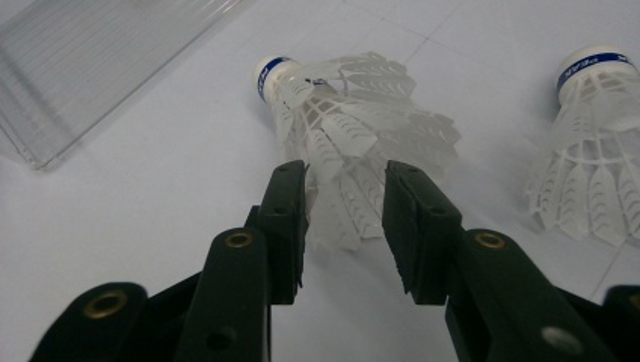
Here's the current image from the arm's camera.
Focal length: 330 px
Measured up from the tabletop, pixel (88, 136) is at 0.0 inches.
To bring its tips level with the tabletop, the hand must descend 1.4 inches.
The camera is 5.6 inches above the tabletop.
